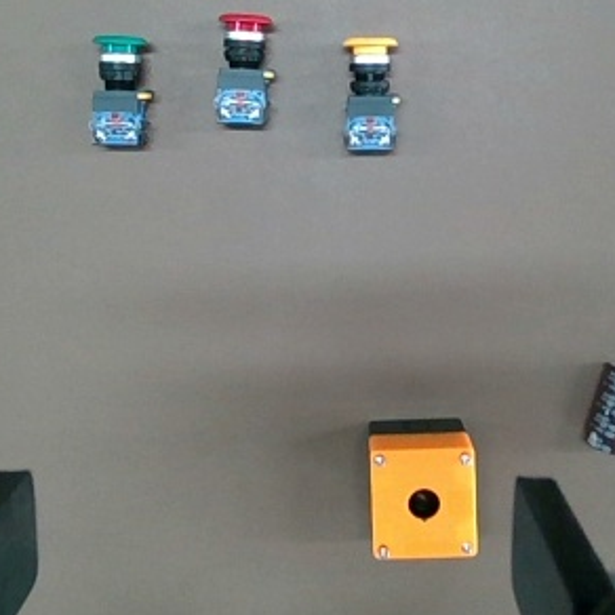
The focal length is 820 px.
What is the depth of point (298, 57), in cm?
60.0
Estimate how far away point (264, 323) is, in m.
0.616
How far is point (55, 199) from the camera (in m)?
0.613
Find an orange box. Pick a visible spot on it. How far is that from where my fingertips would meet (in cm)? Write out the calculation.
Where the fingertips would meet: pixel (282, 498), depth: about 16.4 cm
Orange box: pixel (422, 460), depth: about 55.7 cm
Forward = object depth - fingertip depth = 55.7 - 16.4 = 39.3 cm
Right of the fingertips: about 7.0 cm
Down from the fingertips: about 11.7 cm
Total distance = sqrt(forward^2 + right^2 + down^2) = sqrt(39.3^2 + 7.0^2 + 11.7^2) = 41.6 cm
